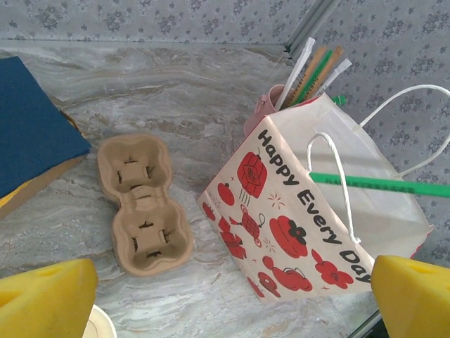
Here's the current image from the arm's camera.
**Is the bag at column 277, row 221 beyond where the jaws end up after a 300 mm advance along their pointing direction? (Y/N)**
N

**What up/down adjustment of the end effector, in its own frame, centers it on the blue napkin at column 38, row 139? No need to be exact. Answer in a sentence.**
The TCP, moving up or down in gripper coordinates to center on the blue napkin at column 38, row 139, needs to go 52 mm down.

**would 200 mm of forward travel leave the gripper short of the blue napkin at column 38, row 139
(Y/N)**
Y

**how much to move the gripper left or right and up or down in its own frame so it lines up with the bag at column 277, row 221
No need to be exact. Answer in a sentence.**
The alignment correction needed for the bag at column 277, row 221 in gripper coordinates is 54 mm to the right and 125 mm down.

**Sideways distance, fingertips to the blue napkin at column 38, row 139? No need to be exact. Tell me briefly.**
266 mm to the left, approximately.

